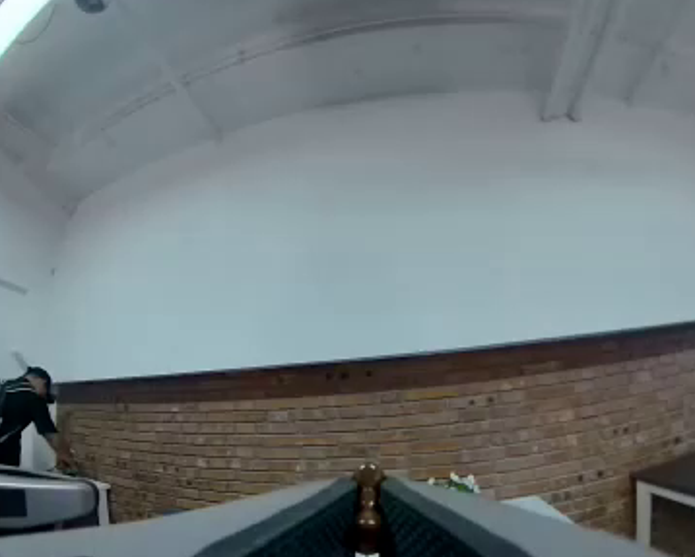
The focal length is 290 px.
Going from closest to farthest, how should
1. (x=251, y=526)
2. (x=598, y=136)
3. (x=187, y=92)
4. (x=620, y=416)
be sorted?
(x=251, y=526)
(x=620, y=416)
(x=598, y=136)
(x=187, y=92)

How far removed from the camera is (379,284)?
1274mm

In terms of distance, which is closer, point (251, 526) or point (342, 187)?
point (251, 526)

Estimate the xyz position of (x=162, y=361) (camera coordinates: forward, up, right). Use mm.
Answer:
(1372, -403, -988)

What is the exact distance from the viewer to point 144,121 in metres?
1.815

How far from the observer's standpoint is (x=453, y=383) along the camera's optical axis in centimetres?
115.2

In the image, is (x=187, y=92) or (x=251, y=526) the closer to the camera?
(x=251, y=526)

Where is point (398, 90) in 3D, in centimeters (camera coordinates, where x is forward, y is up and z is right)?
(177.8, 122.2, 31.0)

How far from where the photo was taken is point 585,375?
1.025 metres

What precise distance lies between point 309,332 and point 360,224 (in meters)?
0.572

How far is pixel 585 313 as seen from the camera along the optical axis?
101.9cm

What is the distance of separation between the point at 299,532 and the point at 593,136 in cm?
219.9

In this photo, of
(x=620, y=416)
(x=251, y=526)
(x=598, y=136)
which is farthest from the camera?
(x=598, y=136)

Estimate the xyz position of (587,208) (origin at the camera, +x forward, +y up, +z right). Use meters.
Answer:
(1.214, 0.400, 1.170)

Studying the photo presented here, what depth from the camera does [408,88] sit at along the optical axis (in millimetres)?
1761

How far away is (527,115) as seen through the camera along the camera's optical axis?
1.540 metres

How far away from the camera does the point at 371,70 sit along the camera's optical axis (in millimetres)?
1678

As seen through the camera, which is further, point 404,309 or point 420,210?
point 420,210

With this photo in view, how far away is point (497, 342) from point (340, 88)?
1750mm

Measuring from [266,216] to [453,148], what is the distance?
3.478ft

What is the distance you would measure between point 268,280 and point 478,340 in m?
0.989

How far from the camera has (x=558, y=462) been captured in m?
0.898

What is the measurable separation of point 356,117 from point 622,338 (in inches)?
74.86
